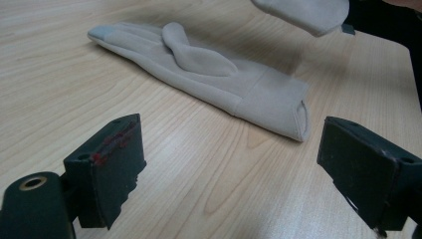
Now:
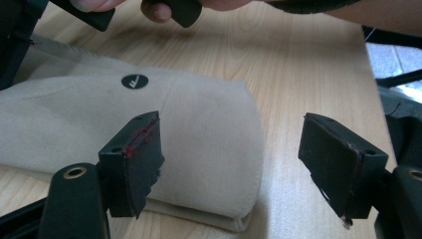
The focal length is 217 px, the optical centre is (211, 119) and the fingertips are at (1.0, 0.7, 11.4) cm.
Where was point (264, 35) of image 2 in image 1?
[328, 56]
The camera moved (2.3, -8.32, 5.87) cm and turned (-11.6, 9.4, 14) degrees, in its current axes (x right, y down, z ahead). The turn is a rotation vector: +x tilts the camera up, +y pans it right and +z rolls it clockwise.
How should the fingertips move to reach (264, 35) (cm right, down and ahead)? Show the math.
Same point in image 1: (328, 56)
Lens distortion: small
Corrected for the turn = (328, 56) rotated by (11.6, -9.4, -14) degrees = (270, -13)
Disparity in y = -13 − 35 = -48 px
Pixels from centre = -13 − 119 = -132 px
Depth = (focal length × move down − pixels from centre × move ahead) / disparity = (217 × (-8.32) − (-132) × 5.87) / (-48) = (-1805.44 − (-774.84)) / (-48) = -1030.6 / (-48) = 21.5 cm
Right of the camera = (x − centre x) × depth / focal length = (264 − 211) × 21.5 / 217 = 5.3 cm
Down from the camera = (y − centre y) × depth / focal length = (35 − 119) × 21.5 / 217 = -8.3 cm
Offset = (right, down, depth) − fingertips = (5.3, -8.3, 21.5) − (1.0, 0.7, 11.4) = (4.3, -9.0, 10.1) cm
Between the fingers? no
